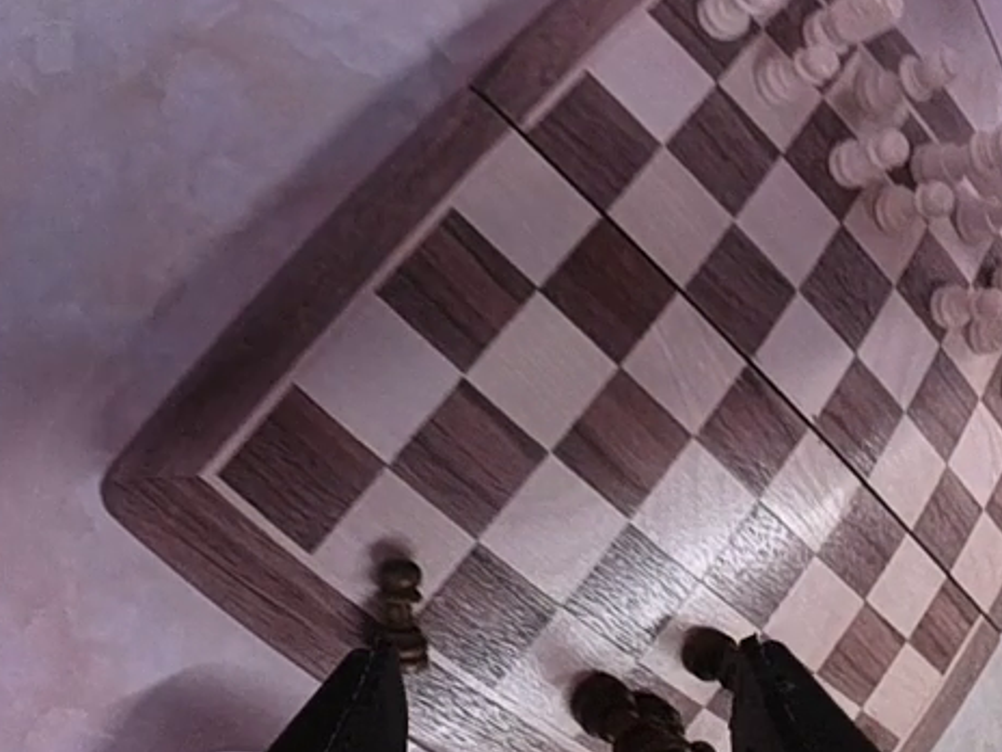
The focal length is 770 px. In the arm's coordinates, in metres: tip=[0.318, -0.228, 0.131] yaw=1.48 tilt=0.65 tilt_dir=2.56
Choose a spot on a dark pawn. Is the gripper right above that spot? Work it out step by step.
Dark pawn: at (398, 578)
Going straight down, the gripper lands at: (433, 546)
Offset right in the picture: about -0.011 m
Offset up in the picture: about -0.006 m
Picture right, in the arm's axes = (cos(yaw), sin(yaw)) = (cos(1.48), sin(1.48)) = (0.091, 0.996)
Picture up, in the arm's axes = (-sin(yaw), cos(yaw)) = (-0.996, 0.091)
Move = offset right * picture right + offset up * picture up = -0.011 * (0.091, 0.996) + (-0.006) * (-0.996, 0.091) = (0.005, -0.012) m
Target = tip + move = (0.318, -0.228) + (0.005, -0.012) = (0.323, -0.240) m
Length of the move = sqrt(0.005^2 + (-0.012)^2) = 0.013 m
Lined up (within 0.02 m)? 0.013 < 0.02, so yes
